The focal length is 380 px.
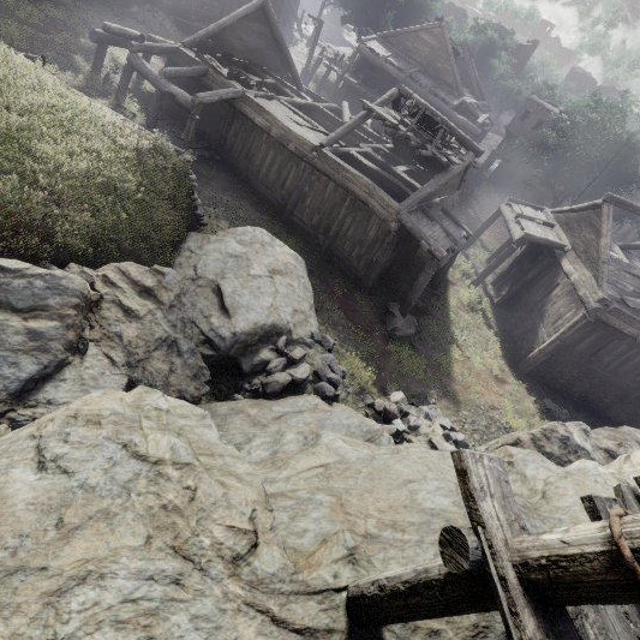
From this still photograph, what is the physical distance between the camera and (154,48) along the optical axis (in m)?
17.1

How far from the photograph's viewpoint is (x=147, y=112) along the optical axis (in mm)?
18410

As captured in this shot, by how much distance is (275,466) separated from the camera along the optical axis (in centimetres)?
724

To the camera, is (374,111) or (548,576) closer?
(548,576)

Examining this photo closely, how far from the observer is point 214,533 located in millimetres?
4569

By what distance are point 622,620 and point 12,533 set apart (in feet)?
17.7

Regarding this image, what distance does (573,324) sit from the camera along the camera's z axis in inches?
642

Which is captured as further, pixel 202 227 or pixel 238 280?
pixel 202 227

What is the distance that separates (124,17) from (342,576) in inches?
1222

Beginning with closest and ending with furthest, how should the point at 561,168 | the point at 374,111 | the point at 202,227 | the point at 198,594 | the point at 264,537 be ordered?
1. the point at 198,594
2. the point at 264,537
3. the point at 202,227
4. the point at 374,111
5. the point at 561,168

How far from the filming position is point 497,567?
2727 millimetres

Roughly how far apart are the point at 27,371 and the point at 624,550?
8.30m

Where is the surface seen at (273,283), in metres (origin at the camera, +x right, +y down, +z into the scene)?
(-1.54, -1.22, 12.67)

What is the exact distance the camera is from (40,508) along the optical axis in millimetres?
4150

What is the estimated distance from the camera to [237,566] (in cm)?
445

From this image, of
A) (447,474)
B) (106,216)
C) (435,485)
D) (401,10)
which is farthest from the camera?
(401,10)

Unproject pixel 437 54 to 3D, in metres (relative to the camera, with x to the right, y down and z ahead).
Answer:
(9.06, -20.46, 28.62)

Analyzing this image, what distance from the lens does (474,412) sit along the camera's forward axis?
1485cm

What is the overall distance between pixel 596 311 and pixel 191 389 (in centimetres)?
1611

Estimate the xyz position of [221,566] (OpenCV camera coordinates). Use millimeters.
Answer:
(-1086, 2710, 4379)

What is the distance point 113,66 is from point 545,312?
998 inches

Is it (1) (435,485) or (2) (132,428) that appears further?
(1) (435,485)

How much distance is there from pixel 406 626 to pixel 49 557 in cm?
395
